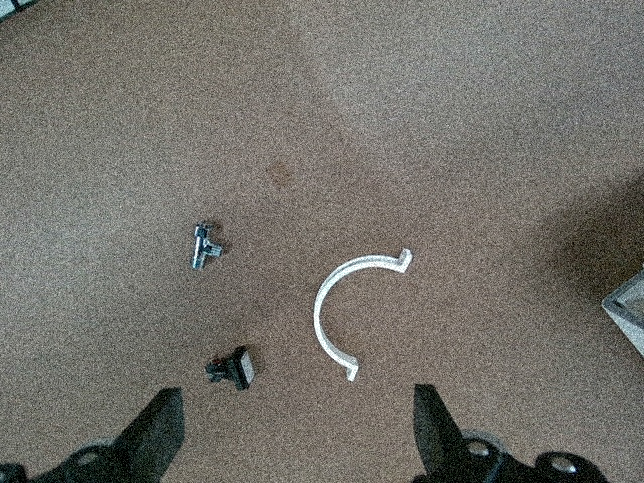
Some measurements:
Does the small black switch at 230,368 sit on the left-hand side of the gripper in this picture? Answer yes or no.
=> yes
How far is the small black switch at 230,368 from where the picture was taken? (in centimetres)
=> In camera coordinates, the small black switch at 230,368 has a depth of 51.7 cm.
